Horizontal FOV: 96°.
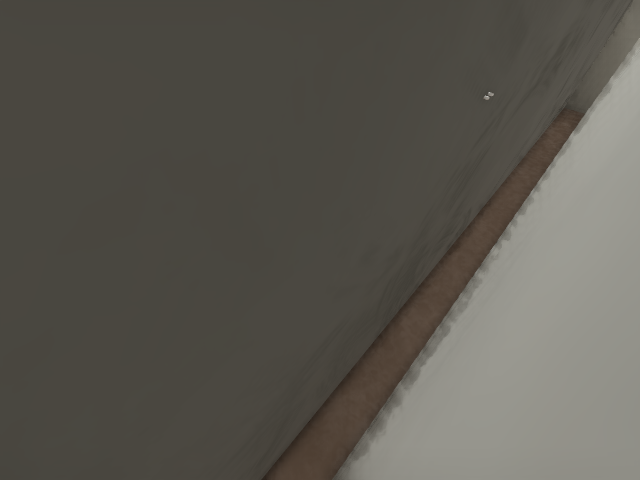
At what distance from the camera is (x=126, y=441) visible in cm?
24.6

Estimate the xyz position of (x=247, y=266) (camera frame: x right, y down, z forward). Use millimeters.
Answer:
(-61, 22, 243)

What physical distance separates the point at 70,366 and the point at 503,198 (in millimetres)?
2017

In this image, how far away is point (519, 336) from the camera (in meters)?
0.078

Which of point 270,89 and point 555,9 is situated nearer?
point 270,89

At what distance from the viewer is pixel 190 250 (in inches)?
7.37

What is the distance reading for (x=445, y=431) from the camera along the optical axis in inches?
3.31

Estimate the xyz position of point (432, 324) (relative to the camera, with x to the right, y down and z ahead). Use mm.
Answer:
(473, 355, 1209)

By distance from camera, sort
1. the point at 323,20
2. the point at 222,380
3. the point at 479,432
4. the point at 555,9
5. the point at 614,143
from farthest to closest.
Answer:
the point at 555,9, the point at 222,380, the point at 323,20, the point at 614,143, the point at 479,432

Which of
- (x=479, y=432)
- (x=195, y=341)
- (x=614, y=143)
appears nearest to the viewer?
(x=479, y=432)

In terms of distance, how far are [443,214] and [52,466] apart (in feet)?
2.790

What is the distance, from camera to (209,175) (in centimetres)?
16.8

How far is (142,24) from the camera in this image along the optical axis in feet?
0.360

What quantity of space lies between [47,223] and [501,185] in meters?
2.121

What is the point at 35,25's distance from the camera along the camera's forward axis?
0.091 metres

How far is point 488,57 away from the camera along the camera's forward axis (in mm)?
414

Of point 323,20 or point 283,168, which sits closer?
point 323,20

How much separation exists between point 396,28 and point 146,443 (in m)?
0.425

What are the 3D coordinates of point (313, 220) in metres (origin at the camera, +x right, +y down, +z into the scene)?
(-0.006, -0.019, 0.286)

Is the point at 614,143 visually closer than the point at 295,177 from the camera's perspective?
Yes

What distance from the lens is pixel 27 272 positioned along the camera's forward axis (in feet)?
0.409

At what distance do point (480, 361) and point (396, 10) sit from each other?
241mm

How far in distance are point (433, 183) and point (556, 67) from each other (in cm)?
82.3
